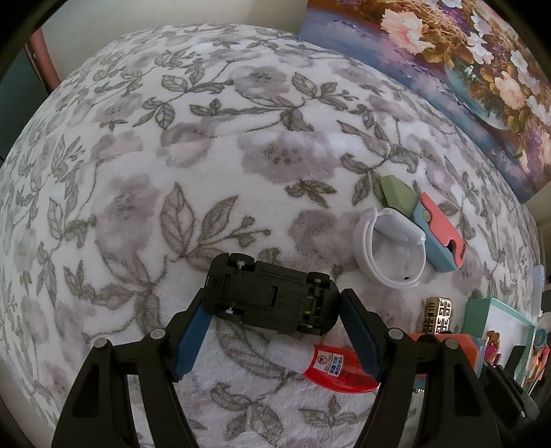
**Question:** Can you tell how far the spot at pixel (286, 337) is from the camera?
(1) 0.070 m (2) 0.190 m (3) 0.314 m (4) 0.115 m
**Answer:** 4

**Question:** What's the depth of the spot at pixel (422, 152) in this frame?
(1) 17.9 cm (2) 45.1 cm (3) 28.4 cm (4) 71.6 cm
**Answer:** 1

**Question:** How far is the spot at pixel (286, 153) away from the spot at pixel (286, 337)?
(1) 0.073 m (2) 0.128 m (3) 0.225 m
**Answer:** 2

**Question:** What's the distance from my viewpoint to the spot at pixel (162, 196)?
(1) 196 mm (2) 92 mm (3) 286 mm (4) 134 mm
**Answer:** 4

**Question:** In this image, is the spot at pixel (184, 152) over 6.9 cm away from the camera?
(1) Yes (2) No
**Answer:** 1

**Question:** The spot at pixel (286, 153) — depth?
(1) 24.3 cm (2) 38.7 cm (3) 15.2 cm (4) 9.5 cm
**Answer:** 3

